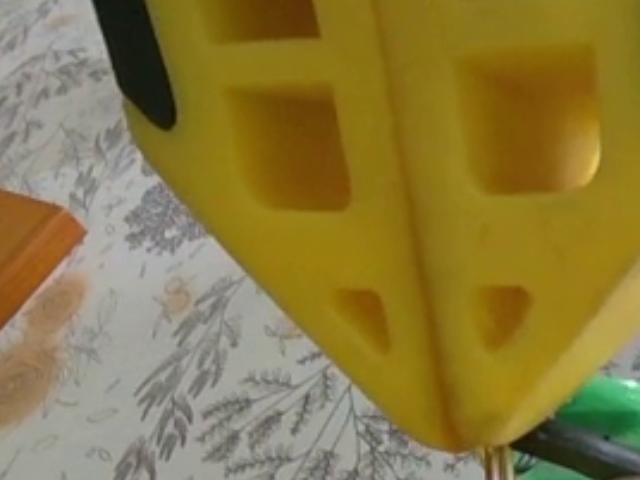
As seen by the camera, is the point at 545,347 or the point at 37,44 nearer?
the point at 545,347

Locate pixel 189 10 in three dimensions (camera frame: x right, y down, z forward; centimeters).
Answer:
(-0.9, -1.7, 7.3)

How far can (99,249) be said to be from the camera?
45.9 centimetres

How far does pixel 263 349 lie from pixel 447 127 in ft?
1.014

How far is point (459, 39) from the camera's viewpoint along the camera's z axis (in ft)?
0.204

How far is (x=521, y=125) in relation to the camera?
0.069 metres

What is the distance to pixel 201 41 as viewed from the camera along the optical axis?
73 millimetres

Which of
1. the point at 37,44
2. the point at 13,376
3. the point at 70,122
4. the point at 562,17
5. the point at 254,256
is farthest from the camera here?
the point at 37,44

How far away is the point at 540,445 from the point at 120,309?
0.340m

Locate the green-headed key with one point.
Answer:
[622, 411]

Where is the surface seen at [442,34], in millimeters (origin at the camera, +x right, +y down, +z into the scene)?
(8, -14, 63)

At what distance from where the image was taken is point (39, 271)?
1.504ft

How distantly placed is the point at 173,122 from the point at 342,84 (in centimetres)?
1.6

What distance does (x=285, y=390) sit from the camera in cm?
35.0

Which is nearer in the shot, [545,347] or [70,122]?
[545,347]

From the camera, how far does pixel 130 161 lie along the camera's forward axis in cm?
50.0

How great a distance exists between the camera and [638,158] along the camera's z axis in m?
0.058

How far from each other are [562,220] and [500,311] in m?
0.011
